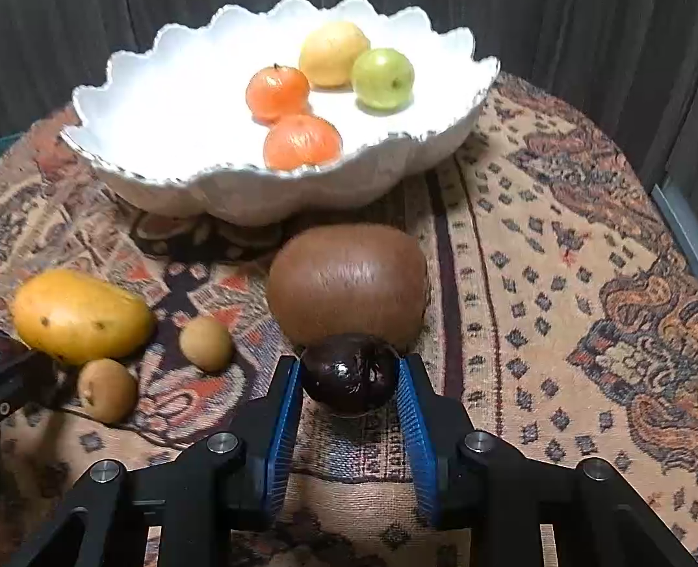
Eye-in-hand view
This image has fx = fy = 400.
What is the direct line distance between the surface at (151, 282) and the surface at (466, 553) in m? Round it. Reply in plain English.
0.19 m
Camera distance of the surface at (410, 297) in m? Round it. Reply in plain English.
0.14 m, roughly.
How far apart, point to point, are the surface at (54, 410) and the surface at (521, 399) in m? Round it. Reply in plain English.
Straight line: 0.21 m.
